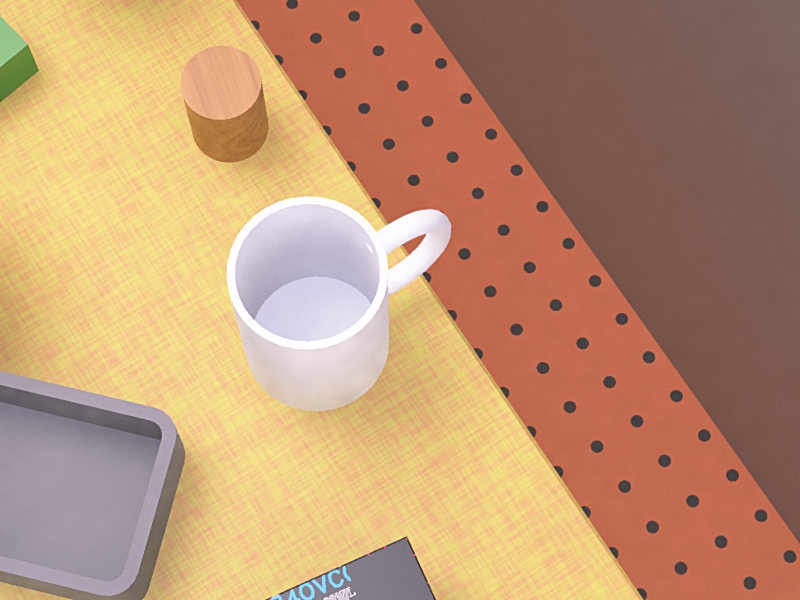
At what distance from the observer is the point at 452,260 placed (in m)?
1.61

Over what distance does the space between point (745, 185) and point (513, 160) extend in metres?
0.43

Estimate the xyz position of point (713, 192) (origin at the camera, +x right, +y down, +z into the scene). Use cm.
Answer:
(20.6, -7.1, 128.5)

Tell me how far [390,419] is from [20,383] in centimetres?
16.3

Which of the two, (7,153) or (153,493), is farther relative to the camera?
(7,153)

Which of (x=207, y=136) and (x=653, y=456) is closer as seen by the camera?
(x=207, y=136)

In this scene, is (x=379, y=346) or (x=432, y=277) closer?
(x=379, y=346)

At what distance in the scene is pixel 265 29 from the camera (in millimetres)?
1678

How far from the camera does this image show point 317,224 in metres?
0.82

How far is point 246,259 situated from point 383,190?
32.43 inches

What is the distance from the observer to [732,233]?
1.29 m

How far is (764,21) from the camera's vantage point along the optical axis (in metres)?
1.07

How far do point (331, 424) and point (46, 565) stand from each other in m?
0.14

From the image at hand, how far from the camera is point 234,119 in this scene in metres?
0.86

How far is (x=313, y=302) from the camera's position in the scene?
0.88 m

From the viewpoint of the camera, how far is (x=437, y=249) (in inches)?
33.42

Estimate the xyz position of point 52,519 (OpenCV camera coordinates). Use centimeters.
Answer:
(-15.2, 9.6, 85.3)
